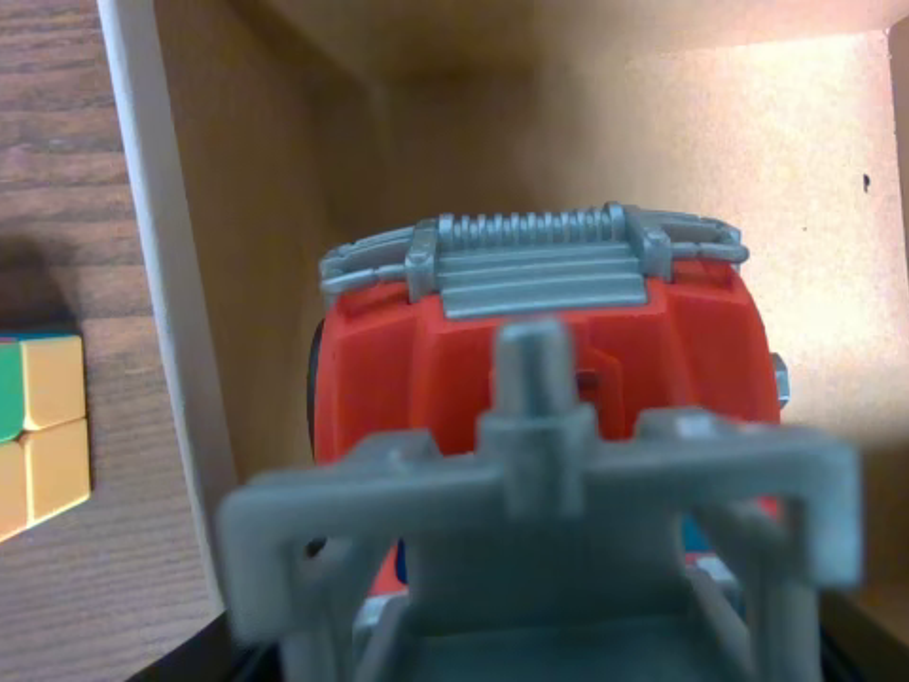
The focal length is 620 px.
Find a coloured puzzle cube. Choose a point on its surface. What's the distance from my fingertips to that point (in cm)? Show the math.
Where the fingertips would meet: pixel (532, 560), depth: about 9.5 cm
Coloured puzzle cube: pixel (6, 379), depth: about 14.9 cm
Forward = object depth - fingertip depth = 14.9 - 9.5 = 5.4 cm
Right of the fingertips: about -12.9 cm
Down from the fingertips: about -2.5 cm
Total distance = sqrt(forward^2 + right^2 + down^2) = sqrt(5.4^2 + (-12.9)^2 + (-2.5)^2) = 14.2 cm
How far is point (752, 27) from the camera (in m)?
0.18
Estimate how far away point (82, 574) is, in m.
0.18
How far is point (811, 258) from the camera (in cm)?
19.6
